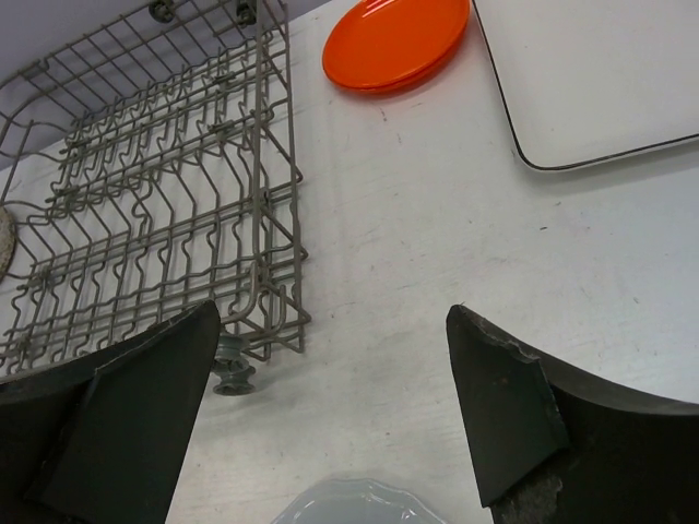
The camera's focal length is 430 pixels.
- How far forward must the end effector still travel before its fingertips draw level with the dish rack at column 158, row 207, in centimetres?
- About 27 centimetres along the axis.
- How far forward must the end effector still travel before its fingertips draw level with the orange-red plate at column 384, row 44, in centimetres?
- About 37 centimetres along the axis.
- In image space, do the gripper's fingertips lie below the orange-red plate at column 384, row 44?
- Yes.
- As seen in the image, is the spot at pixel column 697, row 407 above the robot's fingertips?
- No.
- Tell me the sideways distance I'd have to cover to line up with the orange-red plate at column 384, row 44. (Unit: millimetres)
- 39 millimetres right.
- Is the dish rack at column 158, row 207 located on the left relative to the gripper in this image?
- yes
